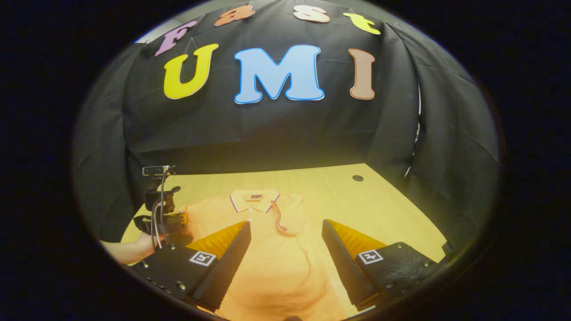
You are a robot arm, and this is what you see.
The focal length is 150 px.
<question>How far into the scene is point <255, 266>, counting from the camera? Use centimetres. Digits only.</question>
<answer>23.8</answer>
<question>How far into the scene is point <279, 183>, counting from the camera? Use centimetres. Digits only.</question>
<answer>56.4</answer>
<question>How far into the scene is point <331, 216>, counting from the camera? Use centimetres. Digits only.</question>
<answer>39.4</answer>
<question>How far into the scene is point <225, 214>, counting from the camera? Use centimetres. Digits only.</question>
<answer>39.2</answer>
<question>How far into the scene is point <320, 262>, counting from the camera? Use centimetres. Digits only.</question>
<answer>25.0</answer>
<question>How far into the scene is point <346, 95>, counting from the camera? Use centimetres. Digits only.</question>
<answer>49.3</answer>
